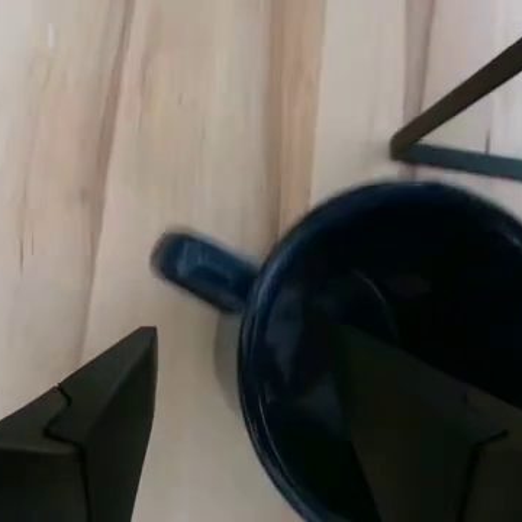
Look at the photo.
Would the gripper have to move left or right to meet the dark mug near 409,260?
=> right
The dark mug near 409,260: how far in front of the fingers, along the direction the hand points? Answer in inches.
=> 2.7 in
